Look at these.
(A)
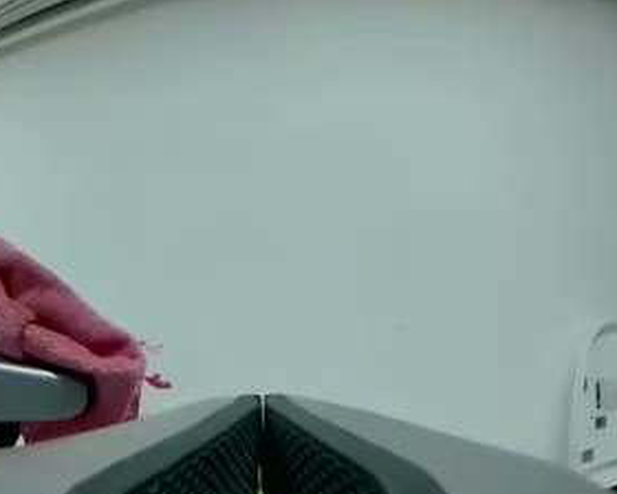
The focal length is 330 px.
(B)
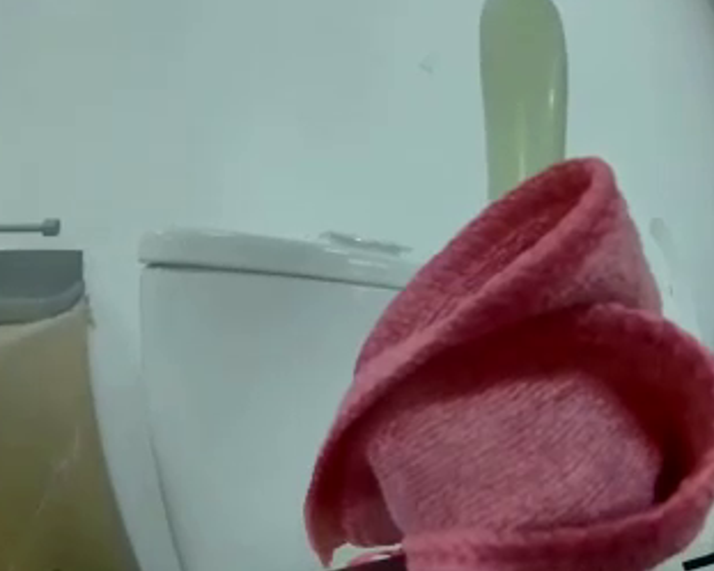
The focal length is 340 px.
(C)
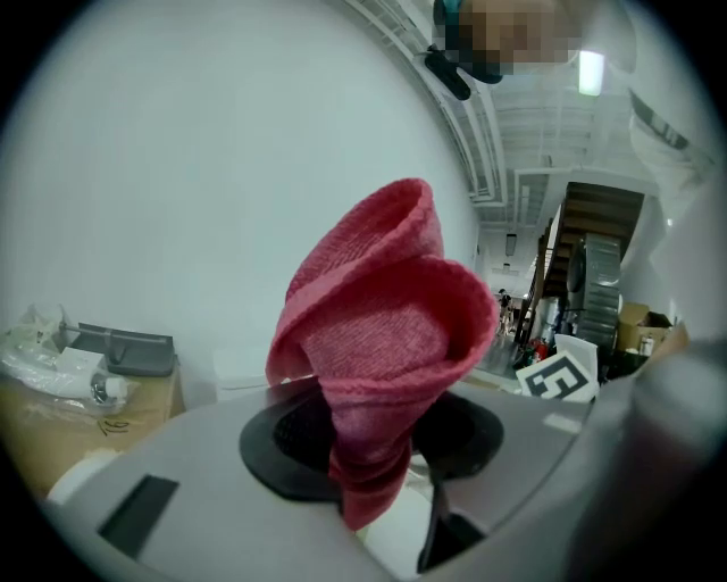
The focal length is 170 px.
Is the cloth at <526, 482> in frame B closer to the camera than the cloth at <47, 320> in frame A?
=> Yes.
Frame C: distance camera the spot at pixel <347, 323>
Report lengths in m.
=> 0.071
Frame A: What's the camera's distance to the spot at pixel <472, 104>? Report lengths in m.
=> 1.175
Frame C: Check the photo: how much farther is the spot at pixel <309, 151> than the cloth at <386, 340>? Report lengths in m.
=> 0.442
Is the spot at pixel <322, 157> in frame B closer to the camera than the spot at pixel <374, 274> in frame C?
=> No.
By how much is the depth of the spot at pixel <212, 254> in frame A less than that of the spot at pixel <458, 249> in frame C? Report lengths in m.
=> 0.841
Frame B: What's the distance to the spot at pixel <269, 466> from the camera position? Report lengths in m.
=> 0.275
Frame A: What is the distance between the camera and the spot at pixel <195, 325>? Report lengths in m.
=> 1.082
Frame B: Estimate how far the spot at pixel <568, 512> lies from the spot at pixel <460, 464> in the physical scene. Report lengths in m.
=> 0.024
